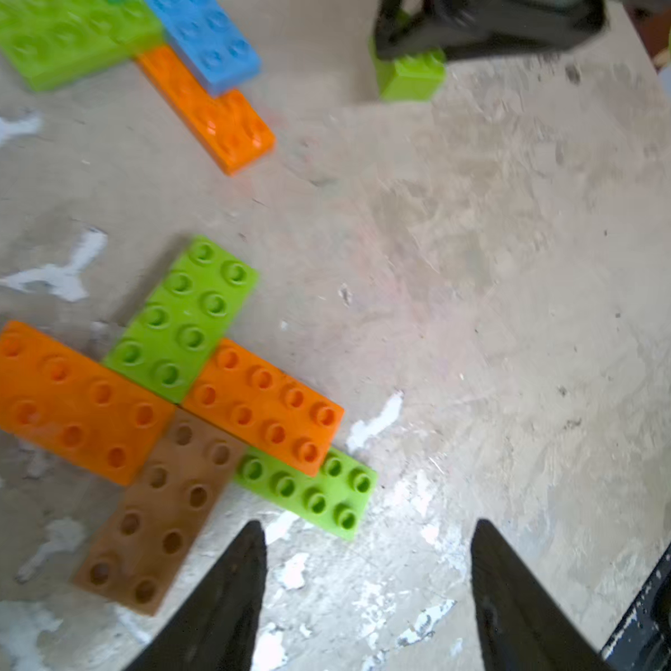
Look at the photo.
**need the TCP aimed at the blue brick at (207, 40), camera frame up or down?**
Up.

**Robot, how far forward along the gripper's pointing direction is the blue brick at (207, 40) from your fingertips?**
165 mm.

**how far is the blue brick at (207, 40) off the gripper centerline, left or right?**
Left 81 mm.

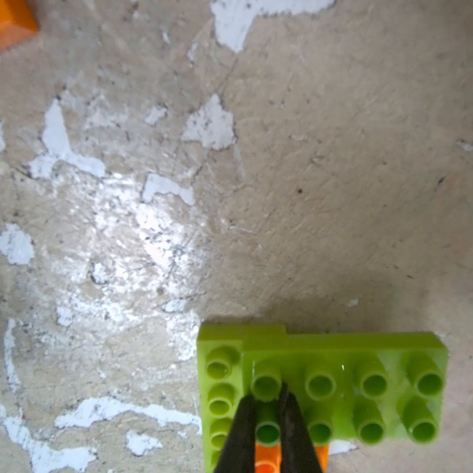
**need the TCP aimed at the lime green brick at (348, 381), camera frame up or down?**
Up.

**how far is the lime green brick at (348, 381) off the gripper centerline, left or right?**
Right 25 mm.

